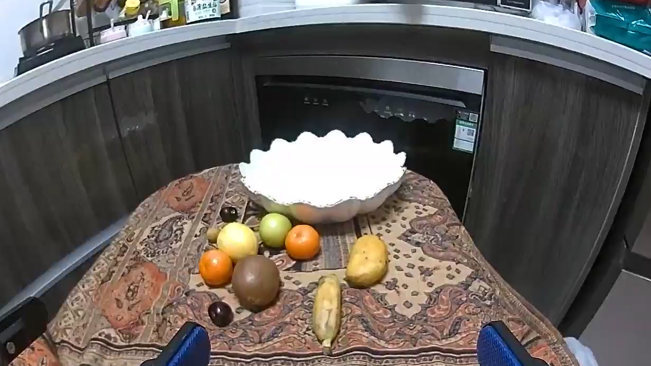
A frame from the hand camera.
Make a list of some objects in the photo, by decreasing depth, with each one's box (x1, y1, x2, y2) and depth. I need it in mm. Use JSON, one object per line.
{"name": "white scalloped bowl", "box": [240, 130, 406, 224], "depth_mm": 620}
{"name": "green apple", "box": [259, 213, 292, 248], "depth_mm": 447}
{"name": "orange tangerine", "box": [285, 224, 320, 260], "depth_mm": 428}
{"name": "yellow round fruit", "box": [216, 223, 258, 262], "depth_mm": 414}
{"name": "yellow mango", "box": [346, 235, 388, 287], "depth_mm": 386}
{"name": "orange tangerine", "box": [198, 249, 233, 287], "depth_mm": 385}
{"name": "brown round fruit", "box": [232, 255, 280, 311], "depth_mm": 354}
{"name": "yellow banana", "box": [312, 274, 342, 353], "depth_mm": 327}

